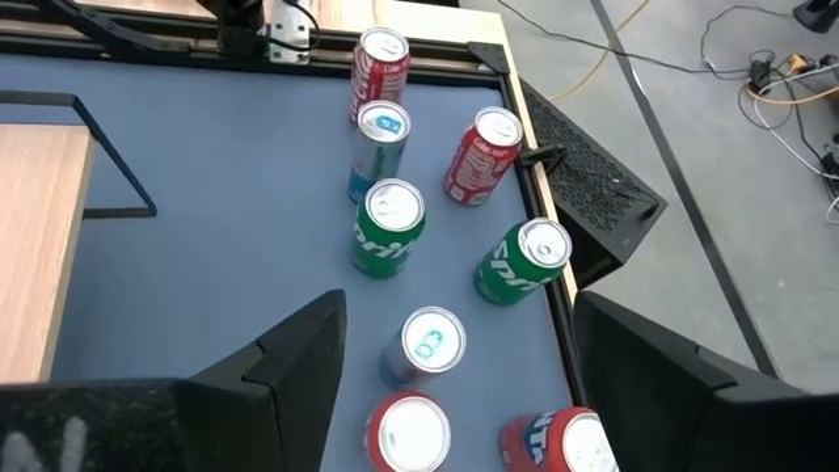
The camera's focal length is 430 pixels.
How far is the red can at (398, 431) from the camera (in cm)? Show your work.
Physical span ≈ 6.1 cm
Edges: (366, 431), (450, 431)
Apparent span = 450 - 366 = 84 px
Distance = focal length × physical span / apparent span = 430 × 6.1 / 84 = 31.2 cm
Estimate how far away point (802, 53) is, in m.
2.76
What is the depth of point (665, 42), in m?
2.46
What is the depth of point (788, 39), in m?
2.79
